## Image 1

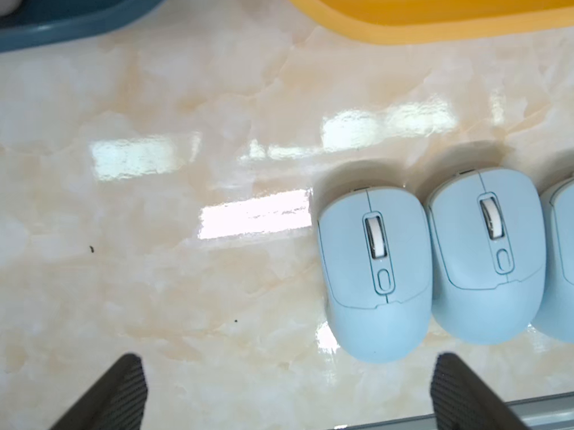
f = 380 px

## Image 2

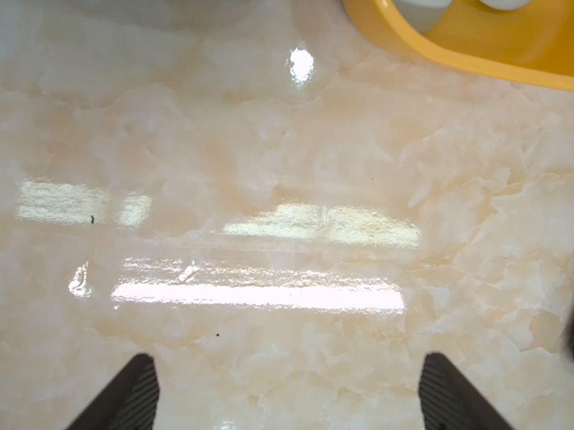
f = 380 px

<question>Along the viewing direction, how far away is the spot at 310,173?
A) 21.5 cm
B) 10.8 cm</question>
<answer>A)</answer>
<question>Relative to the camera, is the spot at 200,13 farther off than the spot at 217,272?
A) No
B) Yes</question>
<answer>A)</answer>
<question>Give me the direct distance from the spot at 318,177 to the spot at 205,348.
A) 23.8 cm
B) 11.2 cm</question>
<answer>B)</answer>
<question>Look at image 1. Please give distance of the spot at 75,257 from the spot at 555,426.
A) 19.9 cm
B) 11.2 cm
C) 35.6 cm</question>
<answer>C)</answer>
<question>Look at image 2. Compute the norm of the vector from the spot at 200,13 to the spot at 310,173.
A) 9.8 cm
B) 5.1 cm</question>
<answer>A)</answer>
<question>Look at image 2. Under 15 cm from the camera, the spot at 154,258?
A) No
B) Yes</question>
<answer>A)</answer>
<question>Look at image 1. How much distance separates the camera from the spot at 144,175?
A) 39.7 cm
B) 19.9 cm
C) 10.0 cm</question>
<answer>B)</answer>
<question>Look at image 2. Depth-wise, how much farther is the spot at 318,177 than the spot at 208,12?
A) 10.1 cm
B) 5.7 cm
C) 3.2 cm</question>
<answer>C)</answer>
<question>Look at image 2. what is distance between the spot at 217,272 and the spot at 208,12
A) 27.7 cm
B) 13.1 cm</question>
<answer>B)</answer>
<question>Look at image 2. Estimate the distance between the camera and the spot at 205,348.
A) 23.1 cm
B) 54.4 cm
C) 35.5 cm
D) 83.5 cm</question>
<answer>A)</answer>
